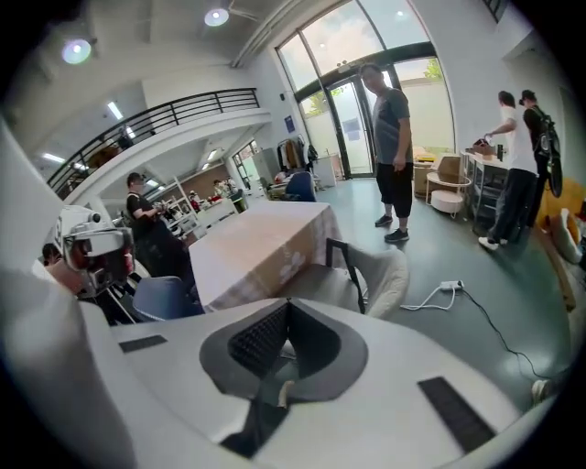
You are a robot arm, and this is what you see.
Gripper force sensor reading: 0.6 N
depth from camera for the point at (x=319, y=273)
No need to be exact. Say it as you would aloud. -> Seventy-three centimetres
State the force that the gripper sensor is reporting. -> The gripper sensor is reporting a force of 0.6 N.
What depth would a depth sensor at the camera report for the point at (x=181, y=161)? No need to be exact. Say it as you would aloud. -> Three hundred ninety-three centimetres
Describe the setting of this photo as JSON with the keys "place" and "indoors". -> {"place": "open workspace with a high ceiling and an upper level", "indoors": true}
What distance separates the chair at (x=377, y=274) from the camera? No need to be exact. Say it as you would aloud. -> Thirty-seven centimetres
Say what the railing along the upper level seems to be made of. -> The railing seems to be made of dark metal.
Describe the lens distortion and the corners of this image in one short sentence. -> The view is strongly curved like a fisheye lens, with dark corners.
